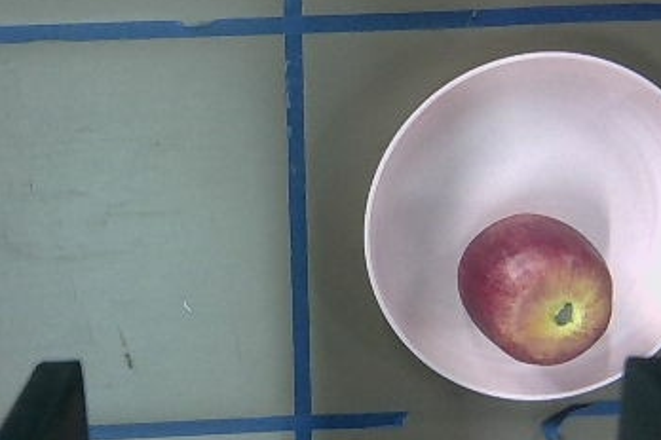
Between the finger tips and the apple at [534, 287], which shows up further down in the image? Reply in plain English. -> The finger tips are further down in the image.
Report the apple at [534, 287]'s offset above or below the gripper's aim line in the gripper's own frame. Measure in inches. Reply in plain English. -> For the arm to point straight at the apple at [534, 287], its up/down shift in the gripper frame is 3.2 inches down.
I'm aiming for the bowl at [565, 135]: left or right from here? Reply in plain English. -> The side of the gripper that the bowl at [565, 135] is on is the right.
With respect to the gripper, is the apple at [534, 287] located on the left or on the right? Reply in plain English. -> Compared with the jaws, the apple at [534, 287] is off to the right.
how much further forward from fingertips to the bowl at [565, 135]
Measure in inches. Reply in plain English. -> Projected onto the approach axis, the distance from the fingertips to the bowl at [565, 135] comes to 13.8 inches.
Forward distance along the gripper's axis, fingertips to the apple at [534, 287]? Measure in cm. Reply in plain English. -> Projected onto the approach axis, the distance from the fingertips to the apple at [534, 287] comes to 27.8 centimeters.
